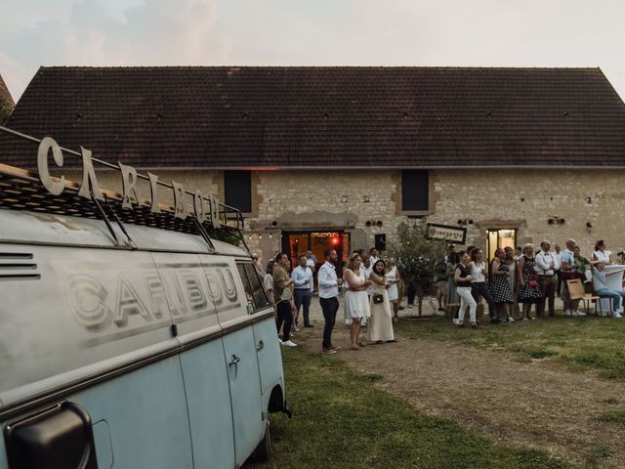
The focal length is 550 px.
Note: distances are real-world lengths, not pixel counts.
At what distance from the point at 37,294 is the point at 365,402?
5.61 meters

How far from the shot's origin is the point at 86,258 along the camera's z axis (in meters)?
2.57

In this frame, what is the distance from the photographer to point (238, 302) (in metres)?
4.68

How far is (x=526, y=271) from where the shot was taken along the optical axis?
47.2ft

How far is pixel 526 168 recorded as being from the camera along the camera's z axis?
21.9 meters

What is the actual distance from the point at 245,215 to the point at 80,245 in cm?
1898

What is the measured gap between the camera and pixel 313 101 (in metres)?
23.6

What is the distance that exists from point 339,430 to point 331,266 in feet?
19.5

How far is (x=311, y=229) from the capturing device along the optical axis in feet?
71.1

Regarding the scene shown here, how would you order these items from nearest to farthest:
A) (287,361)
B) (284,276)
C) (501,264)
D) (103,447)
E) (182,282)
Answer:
(103,447)
(182,282)
(287,361)
(284,276)
(501,264)

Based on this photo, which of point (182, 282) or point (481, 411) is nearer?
point (182, 282)

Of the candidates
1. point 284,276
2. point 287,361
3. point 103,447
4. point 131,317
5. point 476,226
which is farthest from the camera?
point 476,226

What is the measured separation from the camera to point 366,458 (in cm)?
523

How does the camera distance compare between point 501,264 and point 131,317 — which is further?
point 501,264

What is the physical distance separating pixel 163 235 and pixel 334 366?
609cm

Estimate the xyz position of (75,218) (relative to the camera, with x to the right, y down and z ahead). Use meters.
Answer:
(-1.24, -0.08, 2.89)

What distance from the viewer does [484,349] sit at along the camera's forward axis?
1043 centimetres

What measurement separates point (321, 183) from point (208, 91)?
666 cm

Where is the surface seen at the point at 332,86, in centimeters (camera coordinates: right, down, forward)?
(88, -651, 2433)

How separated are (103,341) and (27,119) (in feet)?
74.7

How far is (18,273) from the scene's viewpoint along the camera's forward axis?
2.09 meters

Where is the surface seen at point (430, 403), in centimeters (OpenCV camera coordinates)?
(150, 214, 704)

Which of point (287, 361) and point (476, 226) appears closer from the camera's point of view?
point (287, 361)
